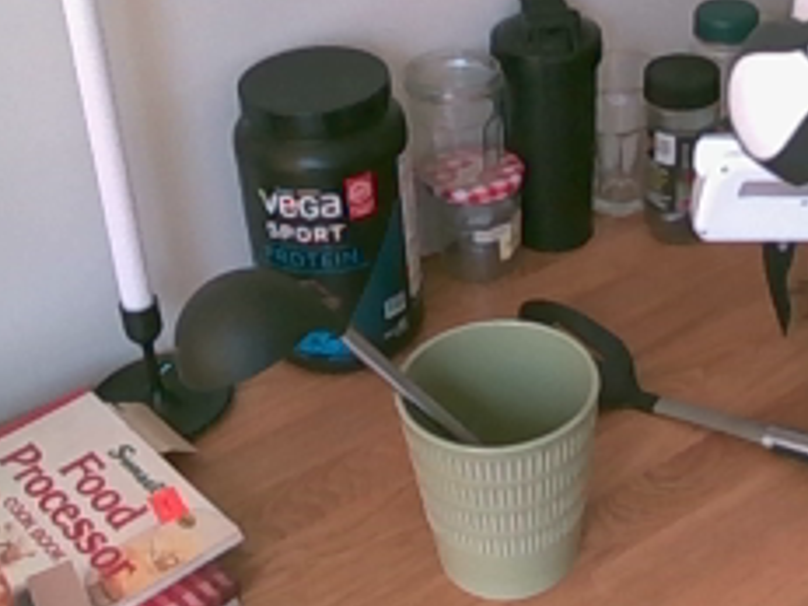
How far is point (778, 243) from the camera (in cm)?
101.9
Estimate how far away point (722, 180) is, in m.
0.978
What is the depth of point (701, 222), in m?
0.999
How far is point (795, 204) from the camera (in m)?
0.991
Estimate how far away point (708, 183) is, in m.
0.981
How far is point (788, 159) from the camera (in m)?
0.801
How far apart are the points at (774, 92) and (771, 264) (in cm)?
26.5
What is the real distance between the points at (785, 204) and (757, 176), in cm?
3.3
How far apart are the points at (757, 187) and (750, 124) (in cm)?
17.8
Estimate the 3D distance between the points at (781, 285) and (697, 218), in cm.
9.4
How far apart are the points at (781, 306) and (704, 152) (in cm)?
15.0
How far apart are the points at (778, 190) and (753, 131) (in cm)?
18.3
